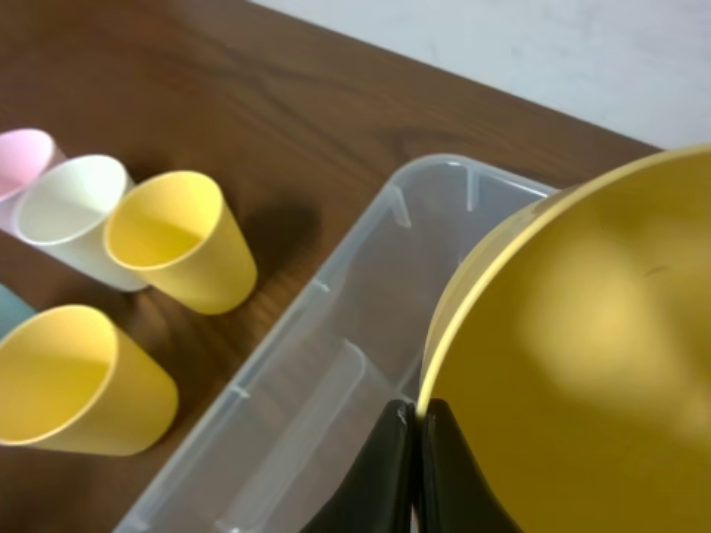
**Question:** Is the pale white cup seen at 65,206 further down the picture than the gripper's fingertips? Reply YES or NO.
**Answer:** NO.

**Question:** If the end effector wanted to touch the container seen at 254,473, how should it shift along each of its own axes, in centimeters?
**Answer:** 6.1 centimeters left, 7.8 centimeters down, 6.2 centimeters forward.

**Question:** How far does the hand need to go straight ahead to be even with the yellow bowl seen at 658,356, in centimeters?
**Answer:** ~4.6 centimeters.

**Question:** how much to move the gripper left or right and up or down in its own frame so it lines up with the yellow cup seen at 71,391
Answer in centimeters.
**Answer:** 20.4 centimeters left, 11.6 centimeters down.

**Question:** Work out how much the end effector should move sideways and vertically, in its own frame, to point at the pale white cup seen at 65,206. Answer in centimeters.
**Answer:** 24.7 centimeters left, 3.2 centimeters down.

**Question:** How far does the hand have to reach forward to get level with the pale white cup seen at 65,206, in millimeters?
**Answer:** ~251 millimeters.

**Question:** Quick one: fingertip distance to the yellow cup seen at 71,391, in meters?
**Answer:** ~0.281 meters.

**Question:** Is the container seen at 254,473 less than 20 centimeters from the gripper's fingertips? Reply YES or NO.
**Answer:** YES.

